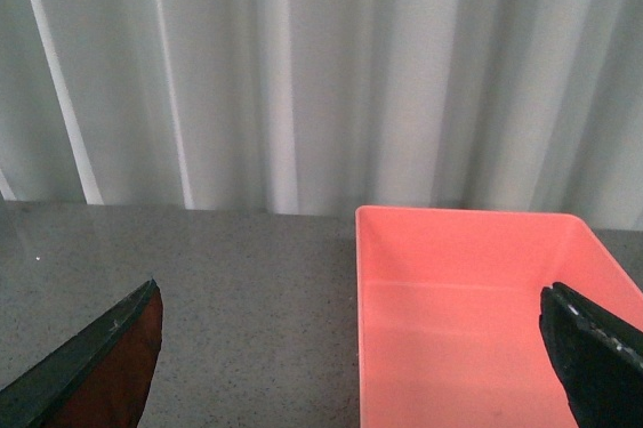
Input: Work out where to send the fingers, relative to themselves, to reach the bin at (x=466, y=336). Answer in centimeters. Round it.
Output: 16 cm right, 30 cm down, 26 cm forward
